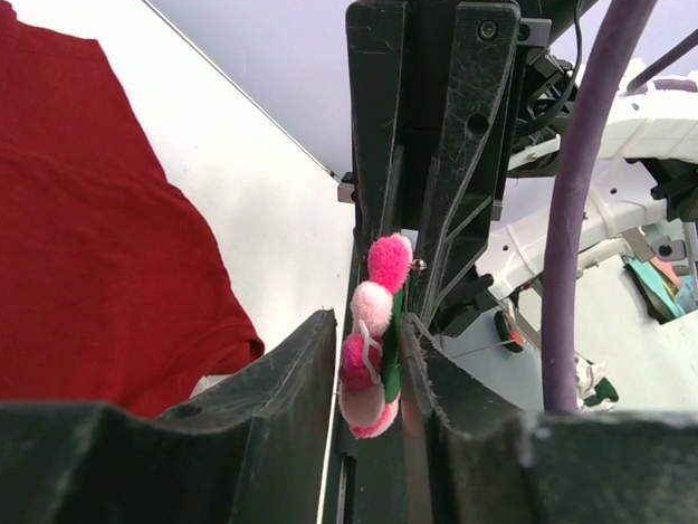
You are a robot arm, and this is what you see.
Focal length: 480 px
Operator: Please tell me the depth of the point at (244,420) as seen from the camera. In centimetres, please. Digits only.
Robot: 6.7
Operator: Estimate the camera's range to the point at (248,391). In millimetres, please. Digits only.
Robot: 85
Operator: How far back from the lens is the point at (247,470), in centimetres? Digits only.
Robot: 6.2
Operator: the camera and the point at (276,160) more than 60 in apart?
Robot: no
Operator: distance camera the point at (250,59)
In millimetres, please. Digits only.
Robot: 709
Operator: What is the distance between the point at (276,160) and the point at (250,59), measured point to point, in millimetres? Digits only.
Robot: 182
